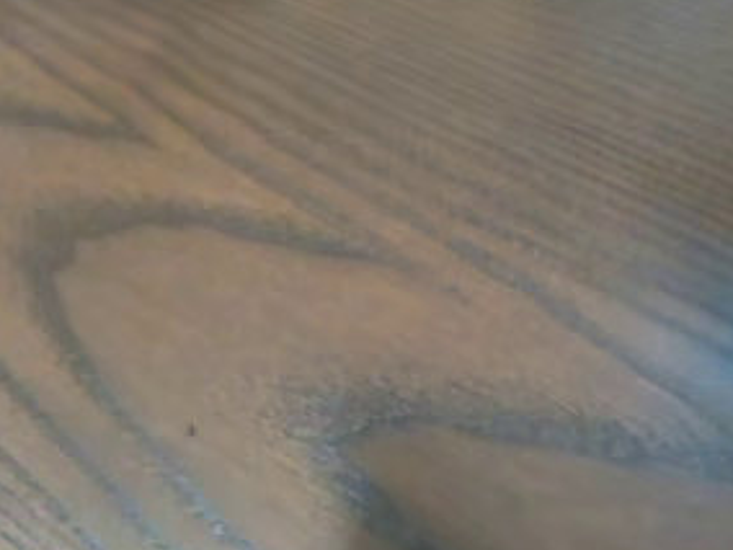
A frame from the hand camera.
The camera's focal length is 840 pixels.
Question: Please identify which of the point at (349, 269) and the point at (37, 122) is nearest the camera. Tell me briefly.
Answer: Pretty sure it's the point at (349, 269).

Question: What's the camera's distance to the point at (150, 11)? Tell me briefly.
Answer: Around 27.4 cm.

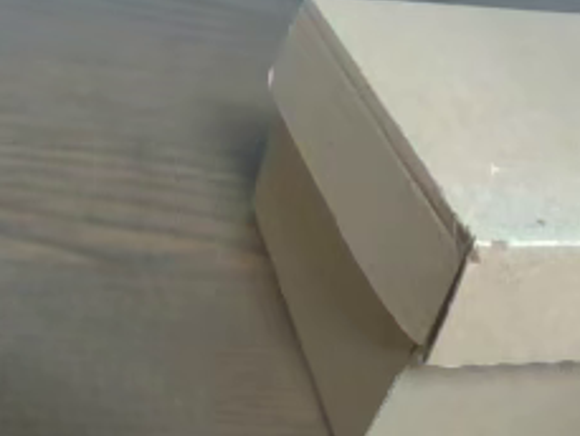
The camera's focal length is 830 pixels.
Question: Please identify which of the point at (290, 1) and the point at (449, 346) is nearest the camera. Tell me briefly.
Answer: Pretty sure it's the point at (449, 346).

Question: What's the camera's distance to the point at (414, 216)? Tell me briefly.
Answer: Around 22.2 cm.

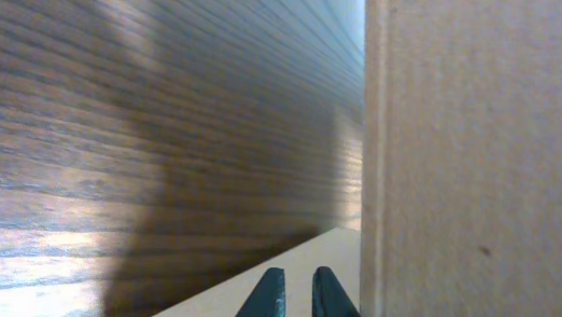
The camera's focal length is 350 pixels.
Question: Please identify which of the point at (108, 181) and the point at (415, 91) is nearest the camera. Tell me briefly.
Answer: Pretty sure it's the point at (415, 91).

Question: What's the camera's distance to the point at (399, 294)? Tell me briefly.
Answer: Around 6.8 cm.

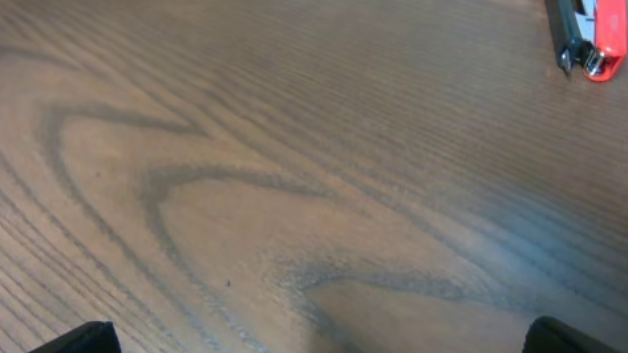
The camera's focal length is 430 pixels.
Question: Please identify which of the point at (392, 332) and the point at (240, 41) is nearest the camera. Tell me briefly.
Answer: Pretty sure it's the point at (392, 332).

Question: What's the camera's distance to the point at (393, 68)? Tell me briefly.
Answer: Around 26.3 cm.

